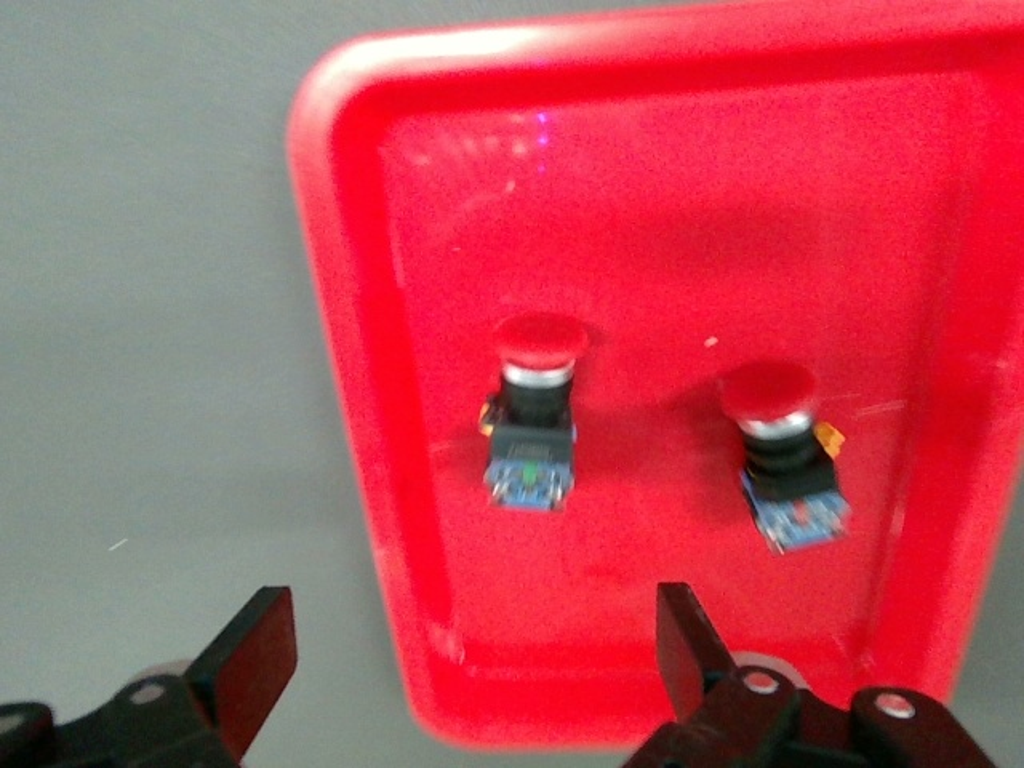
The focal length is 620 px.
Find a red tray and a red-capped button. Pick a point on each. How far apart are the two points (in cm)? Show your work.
Red tray: pixel (730, 184), depth ≈ 22.6 cm
Red-capped button: pixel (535, 340), depth ≈ 24.0 cm
Offset in the image plane ≈ 9.1 cm
Depth offset = 24.0 - 22.6 = 1.4 cm
Straight-line distance = √(offset in the image plane² + depth offset²) = √(9.1² + 1.4²) = 9.2 cm
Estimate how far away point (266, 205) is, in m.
0.239
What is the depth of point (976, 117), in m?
0.212
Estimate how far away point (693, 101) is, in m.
0.216
